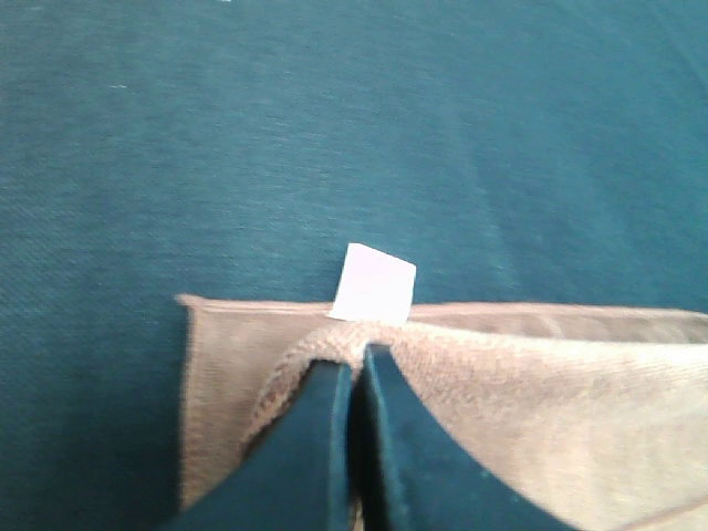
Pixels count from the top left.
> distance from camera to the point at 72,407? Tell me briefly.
156 millimetres.
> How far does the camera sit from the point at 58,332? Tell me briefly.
Depth: 161 millimetres.
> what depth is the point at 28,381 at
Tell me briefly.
About 152 millimetres.
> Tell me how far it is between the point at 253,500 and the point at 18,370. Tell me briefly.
119 millimetres or so.
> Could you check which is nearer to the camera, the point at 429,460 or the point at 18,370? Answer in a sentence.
I'd say the point at 429,460.
